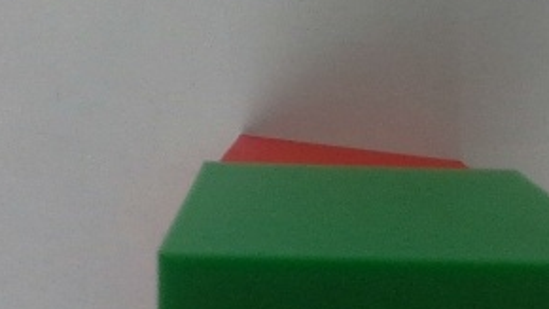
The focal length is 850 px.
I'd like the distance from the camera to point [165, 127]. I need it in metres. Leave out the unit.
0.189
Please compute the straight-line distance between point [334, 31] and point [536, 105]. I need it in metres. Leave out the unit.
0.048
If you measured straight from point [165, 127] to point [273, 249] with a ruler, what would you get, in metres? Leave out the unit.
0.098
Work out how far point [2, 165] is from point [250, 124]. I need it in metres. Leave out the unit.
0.055
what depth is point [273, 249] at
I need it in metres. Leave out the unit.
0.095
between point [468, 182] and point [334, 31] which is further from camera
point [334, 31]
